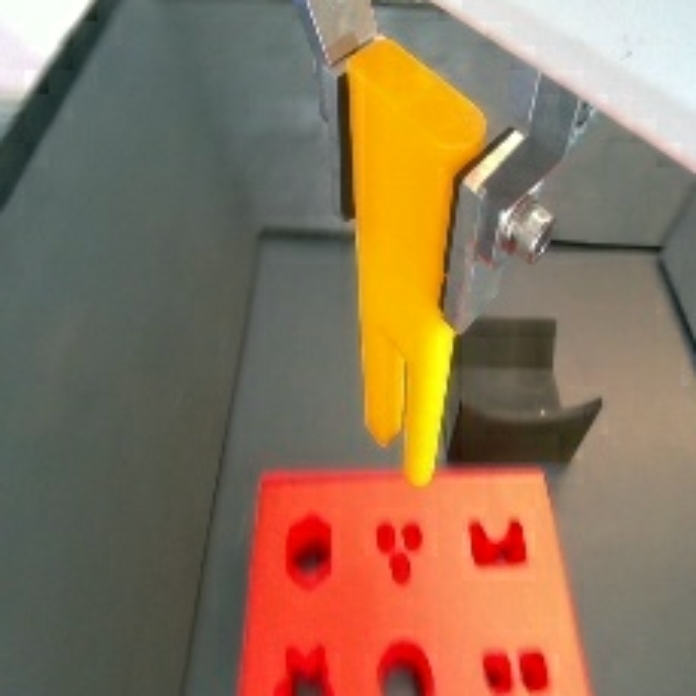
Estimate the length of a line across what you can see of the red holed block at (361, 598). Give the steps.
True span: about 22.5 cm
Edges: (250, 598), (566, 598)
Apparent span = 566 - 250 = 316 px
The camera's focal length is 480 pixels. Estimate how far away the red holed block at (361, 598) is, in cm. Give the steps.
Depth = focal length * true span / apparent span = 480 * 22.5 / 316 = 34.2 cm
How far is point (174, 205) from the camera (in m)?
0.47
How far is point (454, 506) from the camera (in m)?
0.37
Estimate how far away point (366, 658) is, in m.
0.32
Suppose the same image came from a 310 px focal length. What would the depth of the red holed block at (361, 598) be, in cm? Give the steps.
Depth = focal length * true span / apparent span = 310 * 22.5 / 316 = 22.1 cm
